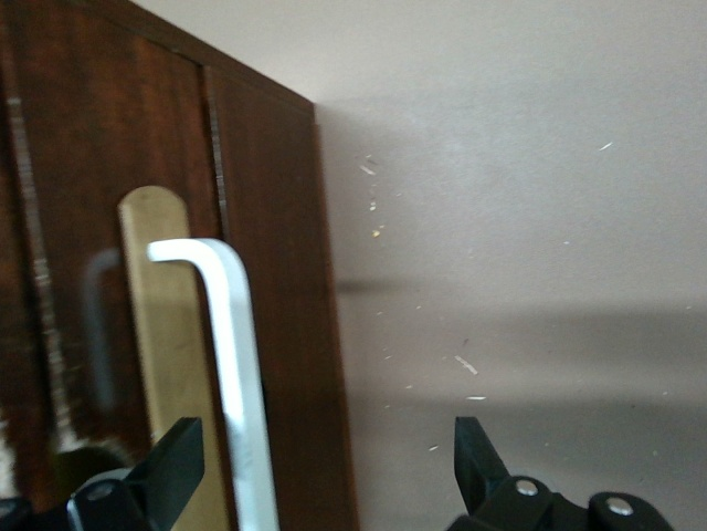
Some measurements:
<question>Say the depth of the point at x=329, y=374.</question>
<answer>0.285 metres.</answer>
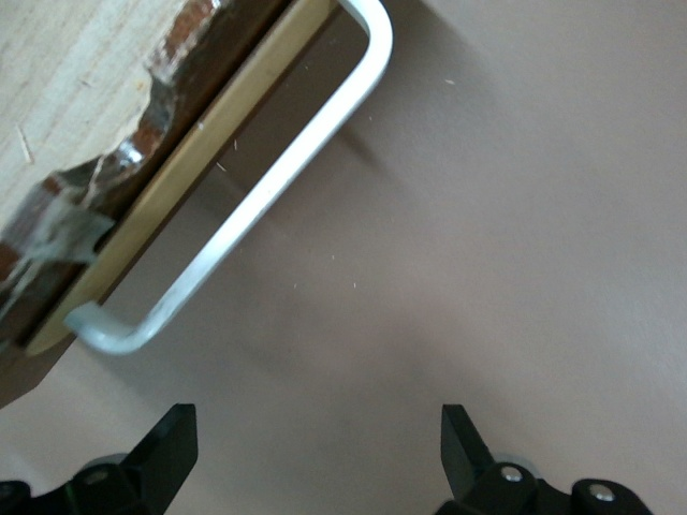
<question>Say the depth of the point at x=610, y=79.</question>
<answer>0.261 metres.</answer>
